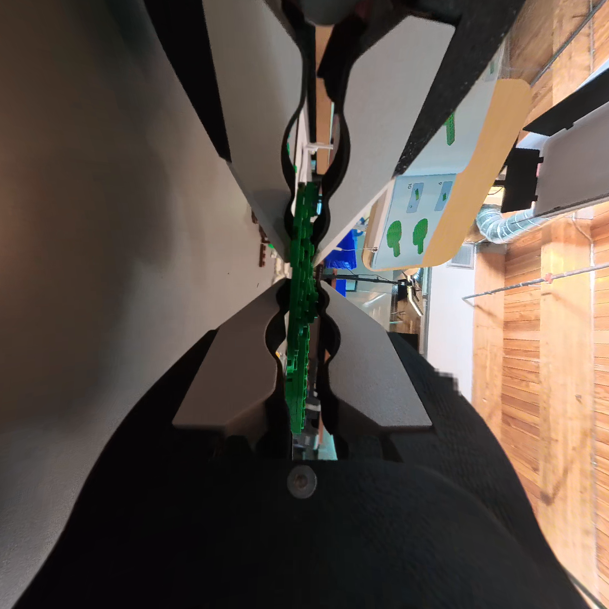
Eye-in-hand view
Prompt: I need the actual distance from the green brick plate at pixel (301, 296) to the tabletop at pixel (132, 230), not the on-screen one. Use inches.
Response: My estimate is 2.6 in.

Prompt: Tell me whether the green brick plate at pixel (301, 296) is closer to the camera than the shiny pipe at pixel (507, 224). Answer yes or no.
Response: Yes

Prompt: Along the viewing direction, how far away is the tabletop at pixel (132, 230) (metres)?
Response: Looks like 0.089 m.

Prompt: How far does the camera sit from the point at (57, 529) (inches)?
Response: It's roughly 2.8 in from the lens.

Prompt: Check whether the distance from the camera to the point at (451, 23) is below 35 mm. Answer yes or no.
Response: No

